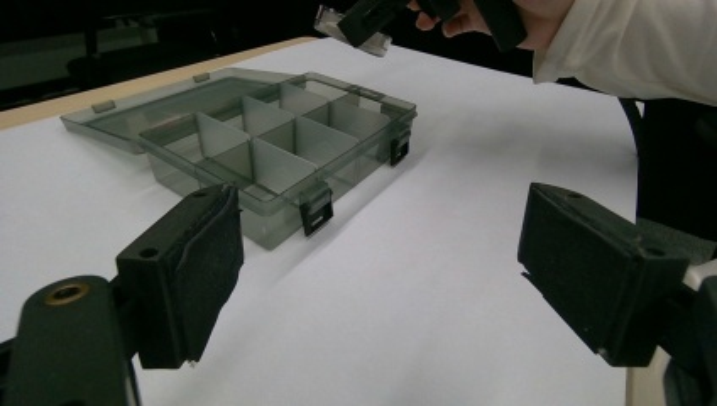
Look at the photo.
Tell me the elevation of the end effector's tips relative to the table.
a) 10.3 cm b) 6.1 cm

a) 10.3 cm

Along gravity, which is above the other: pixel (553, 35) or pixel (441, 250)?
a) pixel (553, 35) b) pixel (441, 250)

a) pixel (553, 35)

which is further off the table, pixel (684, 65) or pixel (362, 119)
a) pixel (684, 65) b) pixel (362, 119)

a) pixel (684, 65)

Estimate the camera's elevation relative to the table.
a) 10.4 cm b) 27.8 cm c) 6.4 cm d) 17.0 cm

d) 17.0 cm

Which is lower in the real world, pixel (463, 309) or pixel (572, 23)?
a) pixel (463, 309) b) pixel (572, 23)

a) pixel (463, 309)

